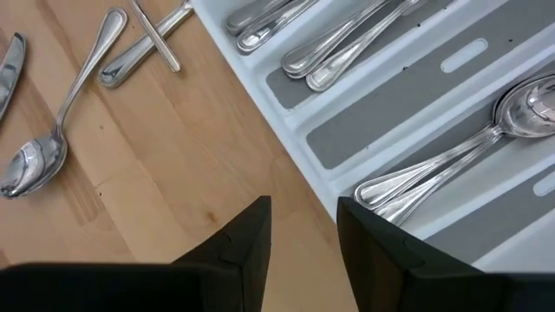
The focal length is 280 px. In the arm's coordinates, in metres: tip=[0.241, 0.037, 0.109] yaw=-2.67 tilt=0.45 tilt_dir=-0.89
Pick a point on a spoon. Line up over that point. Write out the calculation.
Spoon: pixel (52, 139)
Where the gripper would land: (306, 193)
Offset right in the image ~ -0.211 m
Offset up in the image ~ 0.044 m
Image right, in the arm's axes = (cos(yaw), sin(yaw)) = (cos(-2.67), sin(-2.67)) = (-0.891, -0.454)
Image up, in the arm's axes = (-sin(yaw), cos(yaw)) = (0.454, -0.891)
Move = offset right * image right + offset up * image up = -0.211 * (-0.891, -0.454) + 0.044 * (0.454, -0.891) = (0.208, 0.057) m
New position = tip + move = (0.241, 0.037) + (0.208, 0.057) = (0.449, 0.094) m
Length of the move = sqrt(0.208**2 + 0.057**2) = 0.216 m
Lined up before the move (within 0.02 m)? 0.216 >= 0.02, so no
